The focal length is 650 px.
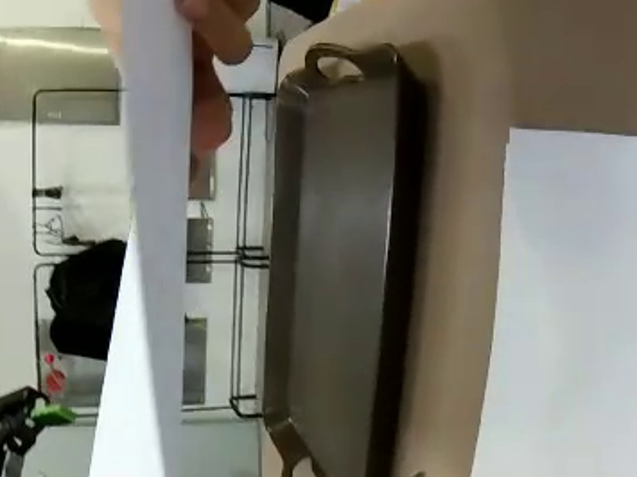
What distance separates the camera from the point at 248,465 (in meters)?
4.525

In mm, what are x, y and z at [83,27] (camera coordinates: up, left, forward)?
(1389, 1465, 3837)

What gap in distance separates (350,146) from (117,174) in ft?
12.232

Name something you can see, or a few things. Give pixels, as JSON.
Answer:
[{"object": "held sheet", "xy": [144, 390]}]

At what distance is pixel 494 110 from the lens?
35.1cm

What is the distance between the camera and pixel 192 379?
4.441 metres

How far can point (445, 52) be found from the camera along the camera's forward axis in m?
0.400

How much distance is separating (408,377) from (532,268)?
155mm

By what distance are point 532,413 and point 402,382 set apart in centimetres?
14.7

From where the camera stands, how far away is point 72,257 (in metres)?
3.973

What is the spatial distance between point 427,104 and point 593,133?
161 millimetres

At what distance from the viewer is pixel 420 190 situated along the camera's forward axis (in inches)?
17.06

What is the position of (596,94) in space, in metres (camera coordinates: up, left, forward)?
(0.067, -0.127, 0.272)

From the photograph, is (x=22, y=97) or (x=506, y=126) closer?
(x=506, y=126)

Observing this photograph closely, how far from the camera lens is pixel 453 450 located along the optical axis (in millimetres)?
381

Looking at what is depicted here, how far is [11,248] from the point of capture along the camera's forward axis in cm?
391.8

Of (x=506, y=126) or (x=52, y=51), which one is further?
(x=52, y=51)

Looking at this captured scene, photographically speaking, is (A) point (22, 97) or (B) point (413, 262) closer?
(B) point (413, 262)
